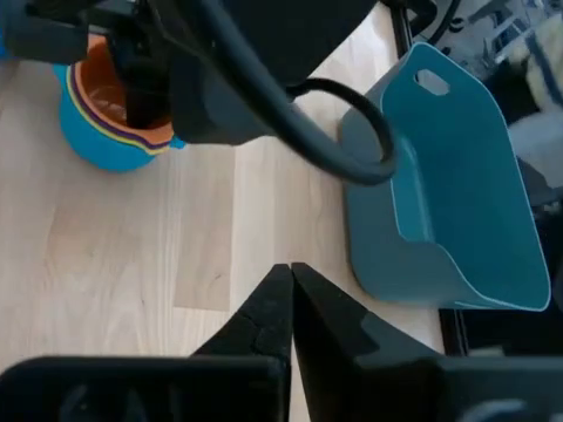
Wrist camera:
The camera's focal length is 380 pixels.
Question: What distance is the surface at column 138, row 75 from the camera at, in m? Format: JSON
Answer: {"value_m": 0.207}

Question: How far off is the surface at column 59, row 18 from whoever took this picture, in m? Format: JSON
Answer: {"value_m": 0.159}

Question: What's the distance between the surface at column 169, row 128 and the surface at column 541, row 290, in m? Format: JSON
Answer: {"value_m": 0.392}

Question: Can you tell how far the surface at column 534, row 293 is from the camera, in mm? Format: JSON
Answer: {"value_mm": 401}

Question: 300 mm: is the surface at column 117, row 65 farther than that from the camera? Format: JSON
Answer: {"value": false}

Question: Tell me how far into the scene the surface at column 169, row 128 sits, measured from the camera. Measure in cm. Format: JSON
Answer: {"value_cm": 26.1}

